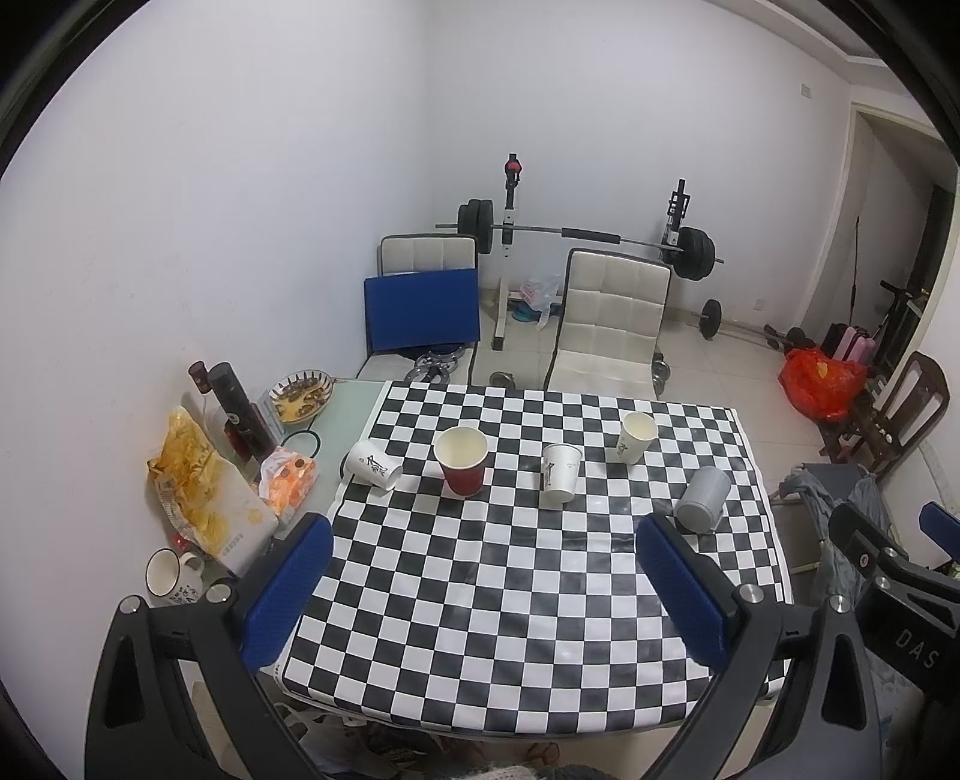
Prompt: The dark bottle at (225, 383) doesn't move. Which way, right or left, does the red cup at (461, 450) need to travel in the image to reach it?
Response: Left.

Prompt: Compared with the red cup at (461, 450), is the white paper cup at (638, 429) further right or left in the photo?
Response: Right.

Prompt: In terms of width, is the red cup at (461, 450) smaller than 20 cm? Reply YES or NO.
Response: YES.

